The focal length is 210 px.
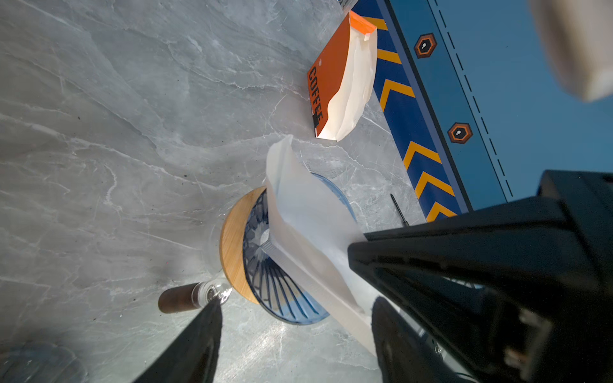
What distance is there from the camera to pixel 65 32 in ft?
0.799

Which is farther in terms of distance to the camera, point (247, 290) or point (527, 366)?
point (247, 290)

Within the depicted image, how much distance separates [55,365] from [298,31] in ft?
1.783

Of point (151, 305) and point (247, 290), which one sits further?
point (151, 305)

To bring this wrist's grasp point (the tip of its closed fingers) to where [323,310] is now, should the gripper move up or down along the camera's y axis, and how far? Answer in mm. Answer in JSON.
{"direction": "down", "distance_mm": 28}

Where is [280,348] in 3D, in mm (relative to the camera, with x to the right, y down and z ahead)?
(-26, 210, 299)

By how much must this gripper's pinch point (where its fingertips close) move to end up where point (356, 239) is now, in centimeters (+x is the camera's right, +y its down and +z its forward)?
(3.3, -2.3, 2.7)

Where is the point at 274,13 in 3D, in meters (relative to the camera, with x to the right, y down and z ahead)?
(-0.046, -0.309, 0.408)

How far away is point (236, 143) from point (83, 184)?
175 mm

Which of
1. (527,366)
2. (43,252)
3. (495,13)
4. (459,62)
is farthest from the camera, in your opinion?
(459,62)

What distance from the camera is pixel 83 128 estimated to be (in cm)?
23.6

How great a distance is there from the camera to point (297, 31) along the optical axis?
42.9 centimetres

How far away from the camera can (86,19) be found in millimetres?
255

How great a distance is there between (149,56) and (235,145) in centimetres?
15.0

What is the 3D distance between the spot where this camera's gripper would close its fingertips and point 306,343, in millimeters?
282

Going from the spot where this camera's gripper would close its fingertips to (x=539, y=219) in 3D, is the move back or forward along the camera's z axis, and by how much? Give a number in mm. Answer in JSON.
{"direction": "back", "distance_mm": 18}

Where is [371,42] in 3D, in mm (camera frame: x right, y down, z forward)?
(110, -204, 323)

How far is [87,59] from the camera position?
0.249 meters

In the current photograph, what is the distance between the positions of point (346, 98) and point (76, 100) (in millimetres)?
342

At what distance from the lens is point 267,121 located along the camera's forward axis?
356 millimetres

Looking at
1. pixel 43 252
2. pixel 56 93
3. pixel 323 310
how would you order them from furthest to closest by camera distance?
pixel 56 93
pixel 43 252
pixel 323 310

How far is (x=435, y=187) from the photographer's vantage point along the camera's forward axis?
1.836 ft

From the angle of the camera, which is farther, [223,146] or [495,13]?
[495,13]

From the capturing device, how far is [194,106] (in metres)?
0.300

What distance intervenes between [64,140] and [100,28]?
14.0cm

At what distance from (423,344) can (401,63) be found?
23.71 inches

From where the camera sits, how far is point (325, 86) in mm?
362
